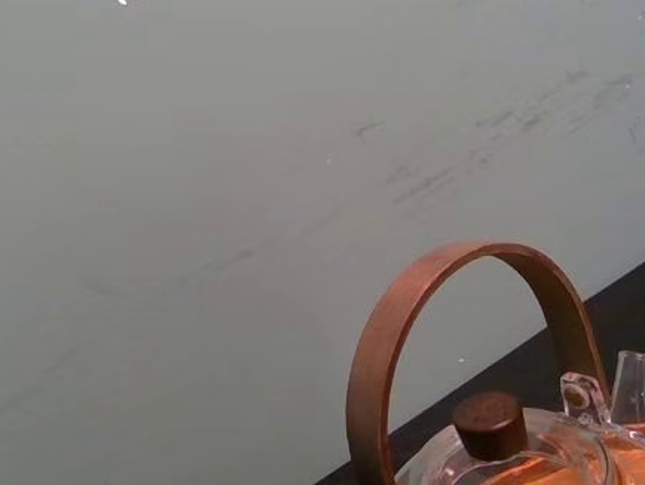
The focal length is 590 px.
| farther from lens, point x=596, y=484 or point x=141, y=283 | Point x=141, y=283 |
| depth reading for point x=509, y=457 | 0.20 m |
| true distance point x=596, y=484 to point x=509, y=457 | 0.03 m |
| camera range to point x=11, y=206 | 0.33 m |
